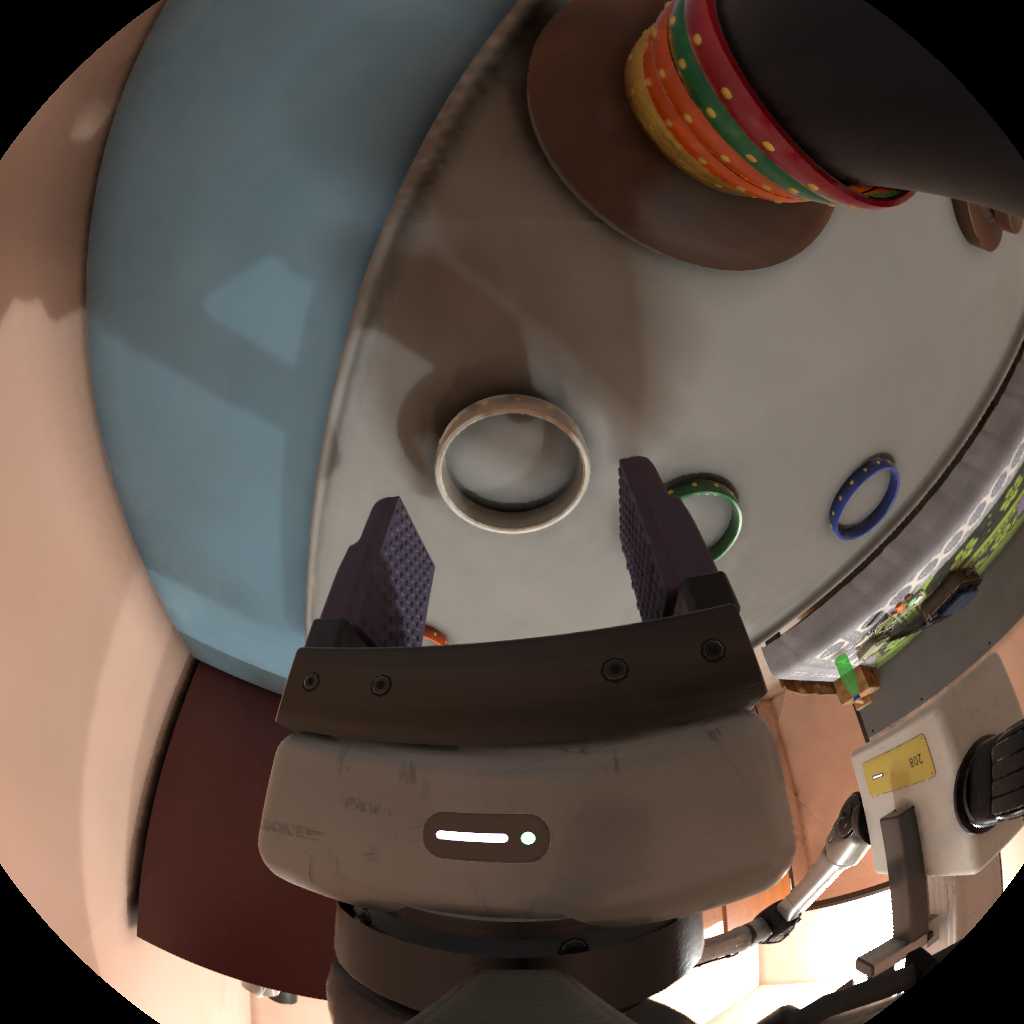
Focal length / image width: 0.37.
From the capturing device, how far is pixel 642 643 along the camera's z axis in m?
0.06

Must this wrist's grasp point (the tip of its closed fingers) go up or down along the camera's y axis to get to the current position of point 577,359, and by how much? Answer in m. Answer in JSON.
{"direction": "up", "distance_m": 0.055}

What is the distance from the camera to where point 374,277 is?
0.09m

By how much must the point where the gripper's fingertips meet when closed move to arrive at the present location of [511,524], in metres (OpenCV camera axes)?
(-0.002, 0.003, 0.030)

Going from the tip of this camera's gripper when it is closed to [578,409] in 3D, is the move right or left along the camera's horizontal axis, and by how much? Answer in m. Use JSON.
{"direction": "right", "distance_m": 0.023}

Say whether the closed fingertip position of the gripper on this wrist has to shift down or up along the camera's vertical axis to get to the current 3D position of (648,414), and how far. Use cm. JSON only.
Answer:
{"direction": "up", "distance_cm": 4.0}

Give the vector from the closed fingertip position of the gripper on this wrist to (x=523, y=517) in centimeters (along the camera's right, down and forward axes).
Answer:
(0.4, 0.0, 3.3)

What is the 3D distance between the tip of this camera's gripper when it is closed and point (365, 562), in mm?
54

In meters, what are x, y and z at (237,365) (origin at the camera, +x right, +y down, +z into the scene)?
(-0.117, -0.062, 0.121)

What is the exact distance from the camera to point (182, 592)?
9.37 inches

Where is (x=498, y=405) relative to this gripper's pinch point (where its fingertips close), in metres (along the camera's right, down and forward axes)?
(-0.006, -0.038, -0.009)

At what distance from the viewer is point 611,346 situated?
0.12m

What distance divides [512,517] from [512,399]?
0.187 ft

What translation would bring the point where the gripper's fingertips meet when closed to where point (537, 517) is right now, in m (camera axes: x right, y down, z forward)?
(0.010, 0.000, 0.030)

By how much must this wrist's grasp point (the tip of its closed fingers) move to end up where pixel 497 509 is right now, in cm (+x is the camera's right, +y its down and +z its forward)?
(-0.8, -0.4, 3.5)

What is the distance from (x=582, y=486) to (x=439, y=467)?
0.181ft

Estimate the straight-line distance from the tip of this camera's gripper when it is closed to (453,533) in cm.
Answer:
5.4

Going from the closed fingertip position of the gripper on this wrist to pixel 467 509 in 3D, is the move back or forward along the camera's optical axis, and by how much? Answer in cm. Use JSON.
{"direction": "forward", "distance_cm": 2.5}

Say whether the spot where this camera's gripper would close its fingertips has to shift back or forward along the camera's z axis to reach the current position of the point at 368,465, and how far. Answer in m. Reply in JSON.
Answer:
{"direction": "forward", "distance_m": 0.019}

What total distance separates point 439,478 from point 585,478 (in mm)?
56
